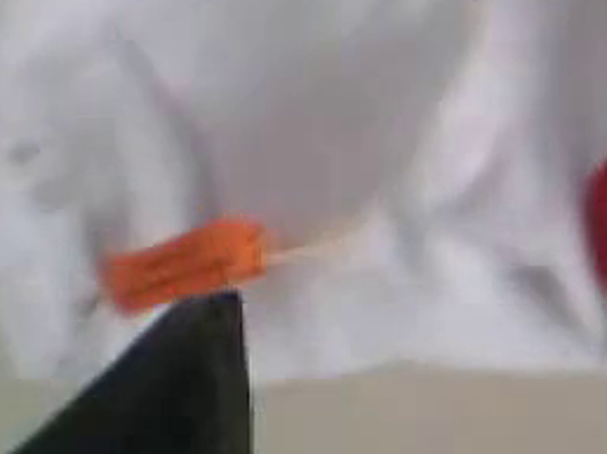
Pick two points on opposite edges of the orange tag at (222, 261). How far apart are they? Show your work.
Physical span ≈ 1.5 cm
Opposite edges: (209, 221), (231, 288)
Span in pixels = √((231 − 209)² + (288 − 221)²) = 71 px
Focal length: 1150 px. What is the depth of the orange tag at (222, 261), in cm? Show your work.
Depth = focal length × physical span / span in pixels = 1150 × 1.5 / 71 = 24.3 cm
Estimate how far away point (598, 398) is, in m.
0.286
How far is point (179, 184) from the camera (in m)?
0.265
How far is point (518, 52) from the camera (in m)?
0.247
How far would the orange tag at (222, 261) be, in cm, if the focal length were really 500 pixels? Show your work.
Depth = focal length × physical span / span in pixels = 500 × 1.5 / 71 = 10.6 cm
